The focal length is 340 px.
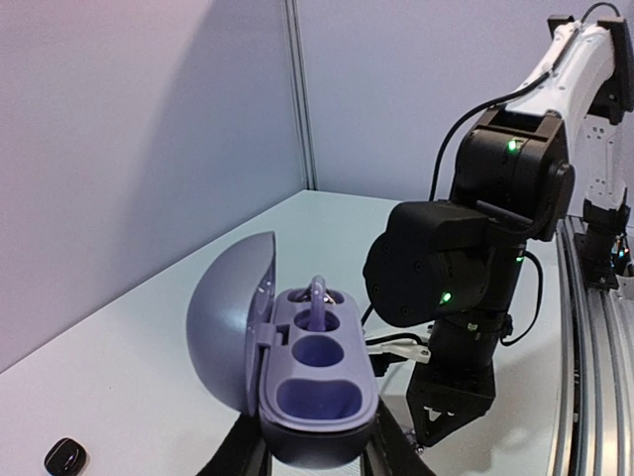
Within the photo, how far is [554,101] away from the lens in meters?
0.192

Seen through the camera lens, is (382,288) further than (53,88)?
No

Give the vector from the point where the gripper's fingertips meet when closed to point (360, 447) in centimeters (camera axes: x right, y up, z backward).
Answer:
(1.0, 0.6, 3.0)

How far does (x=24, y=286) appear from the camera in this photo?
1.324ft

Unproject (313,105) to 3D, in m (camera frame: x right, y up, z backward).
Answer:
(-0.002, 0.370, -0.936)

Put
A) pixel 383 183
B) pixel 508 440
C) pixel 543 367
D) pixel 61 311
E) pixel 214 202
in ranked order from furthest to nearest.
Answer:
pixel 383 183 > pixel 214 202 > pixel 61 311 > pixel 543 367 > pixel 508 440

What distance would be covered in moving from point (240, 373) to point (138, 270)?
2.046 feet

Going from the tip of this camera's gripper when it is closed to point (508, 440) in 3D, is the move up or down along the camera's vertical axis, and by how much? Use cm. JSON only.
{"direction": "down", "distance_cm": 15.3}

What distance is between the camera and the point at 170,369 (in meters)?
0.396

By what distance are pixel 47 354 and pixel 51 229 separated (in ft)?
0.681

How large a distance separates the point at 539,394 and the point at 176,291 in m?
0.577

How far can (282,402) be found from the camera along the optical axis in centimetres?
6.5

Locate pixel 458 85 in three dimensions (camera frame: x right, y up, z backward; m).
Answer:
(0.340, 0.347, -0.695)

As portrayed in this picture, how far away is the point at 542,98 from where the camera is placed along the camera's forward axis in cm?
20.1

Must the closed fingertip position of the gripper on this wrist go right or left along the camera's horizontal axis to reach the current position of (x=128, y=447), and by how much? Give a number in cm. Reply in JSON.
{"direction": "left", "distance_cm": 20.6}

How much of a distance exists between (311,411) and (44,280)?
58.1cm

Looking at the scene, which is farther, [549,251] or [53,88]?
[549,251]

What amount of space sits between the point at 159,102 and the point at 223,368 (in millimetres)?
642

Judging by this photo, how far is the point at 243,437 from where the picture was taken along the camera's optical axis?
0.067 m

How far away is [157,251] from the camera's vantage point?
0.630 m

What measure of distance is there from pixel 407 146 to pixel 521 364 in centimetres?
63.2

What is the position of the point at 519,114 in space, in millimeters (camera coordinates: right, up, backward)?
(150, 86, -204)

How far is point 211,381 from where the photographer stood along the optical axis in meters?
0.074

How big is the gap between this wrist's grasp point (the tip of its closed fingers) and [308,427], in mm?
38

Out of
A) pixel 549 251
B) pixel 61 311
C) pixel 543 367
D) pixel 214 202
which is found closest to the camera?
pixel 543 367

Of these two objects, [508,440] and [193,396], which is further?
[193,396]

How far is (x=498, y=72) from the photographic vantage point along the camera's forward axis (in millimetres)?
628
